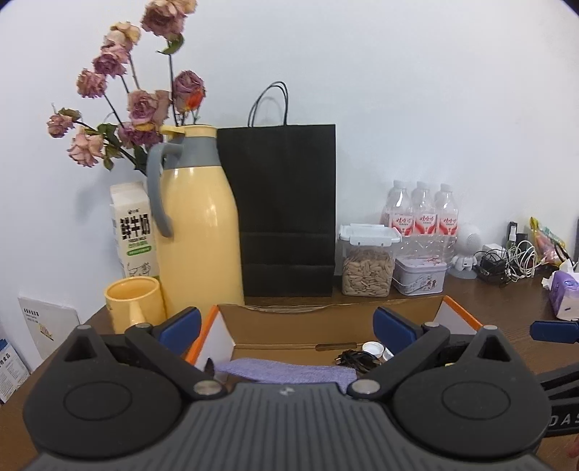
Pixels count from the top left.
<question>Which of these is closer to the viewer: the surface at (370, 382) or the surface at (350, 244)?
(A) the surface at (350, 244)
(B) the surface at (370, 382)</question>
<answer>B</answer>
<question>Give the depth of the surface at (259, 270) relative to the camera.
(A) 841 millimetres
(B) 520 millimetres</question>
<answer>B</answer>
<question>I need to know: is the surface at (100, 167) over 410 millimetres from the camera?
(A) Yes
(B) No</question>
<answer>A</answer>
<question>Tell which is farther away: the surface at (156, 83) or the surface at (87, 150).
(A) the surface at (156, 83)
(B) the surface at (87, 150)</question>
<answer>A</answer>
<question>Find the depth of the surface at (246, 197).
(A) 810 millimetres
(B) 1322 millimetres
(C) 497 millimetres
(D) 2157 millimetres</question>
<answer>C</answer>
